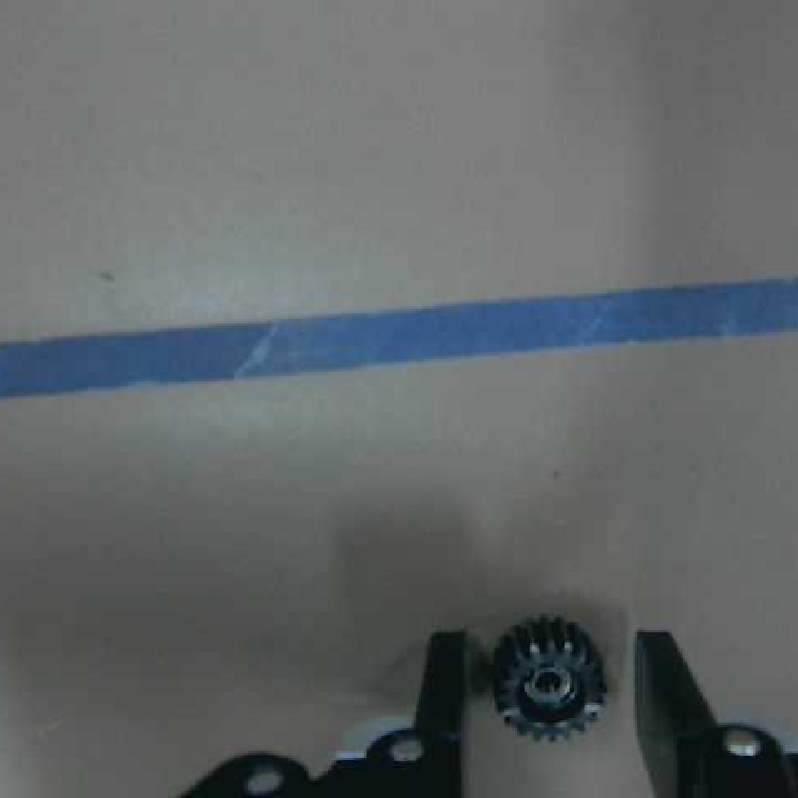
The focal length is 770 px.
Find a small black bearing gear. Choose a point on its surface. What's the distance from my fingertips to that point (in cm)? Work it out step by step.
Where the fingertips would meet: pixel (551, 677), depth: about 16.0 cm
Small black bearing gear: pixel (547, 664), depth: about 15.1 cm
Ahead = object depth - fingertip depth = 15.1 - 16.0 = -0.9 cm
Right of the fingertips: about -0.1 cm
Down from the fingertips: about -0.6 cm
Distance = sqrt(ahead^2 + right^2 + down^2) = sqrt((-0.9)^2 + (-0.1)^2 + (-0.6)^2) = 1.1 cm
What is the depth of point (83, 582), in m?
0.15
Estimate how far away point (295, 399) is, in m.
0.14
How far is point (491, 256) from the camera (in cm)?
14.1
